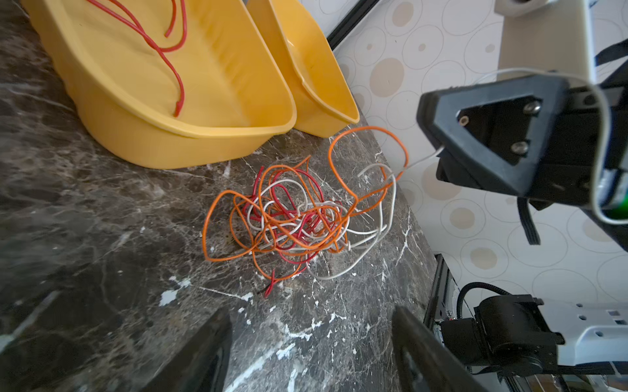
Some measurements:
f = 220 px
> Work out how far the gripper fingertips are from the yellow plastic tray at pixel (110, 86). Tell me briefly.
5.2 inches away.
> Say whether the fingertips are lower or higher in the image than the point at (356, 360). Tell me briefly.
The fingertips are higher in the image.
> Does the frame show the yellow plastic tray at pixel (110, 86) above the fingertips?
Yes.
